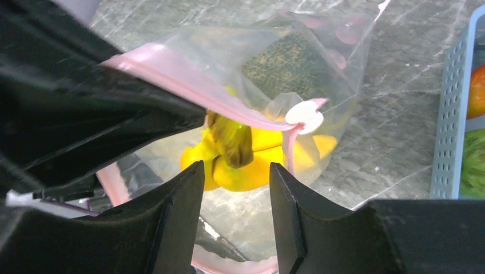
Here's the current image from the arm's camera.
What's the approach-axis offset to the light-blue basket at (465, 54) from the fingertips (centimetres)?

The light-blue basket at (465, 54) is 13.6 centimetres ahead.

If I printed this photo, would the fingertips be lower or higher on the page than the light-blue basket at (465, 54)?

In the photo, the fingertips appear lower than the light-blue basket at (465, 54).

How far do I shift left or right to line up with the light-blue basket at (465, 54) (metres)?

0.221 metres to the right.

